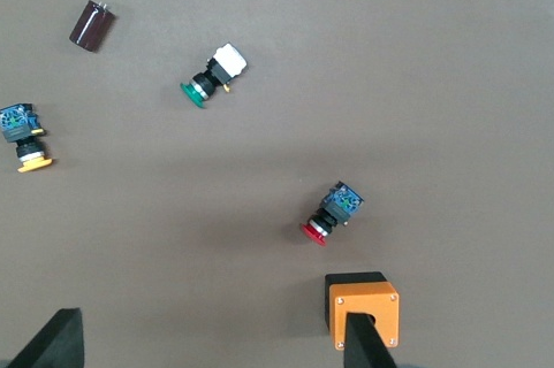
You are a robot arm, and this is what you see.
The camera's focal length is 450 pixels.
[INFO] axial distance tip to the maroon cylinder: 14.3 inches
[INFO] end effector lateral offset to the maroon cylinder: left: 6.2 inches
